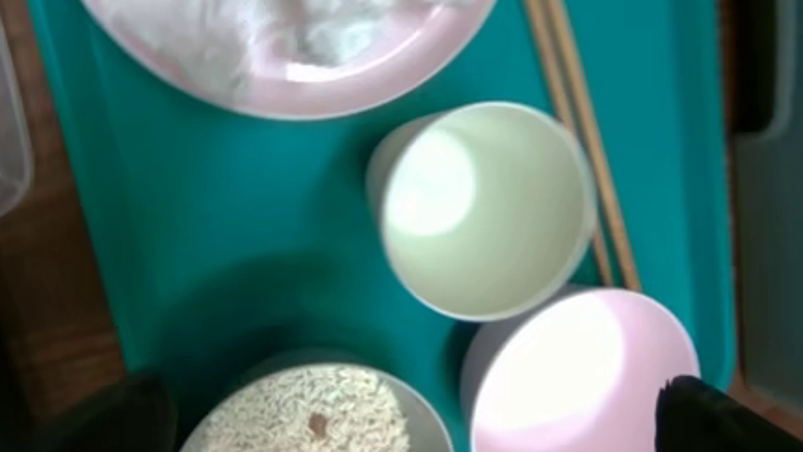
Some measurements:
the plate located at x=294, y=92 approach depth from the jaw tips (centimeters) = 18
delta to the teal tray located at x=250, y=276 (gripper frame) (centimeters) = left: 8, down: 9, forward: 16
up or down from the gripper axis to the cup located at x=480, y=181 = down
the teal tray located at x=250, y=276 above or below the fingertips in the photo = above
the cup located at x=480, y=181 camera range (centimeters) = 28
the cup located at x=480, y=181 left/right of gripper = right
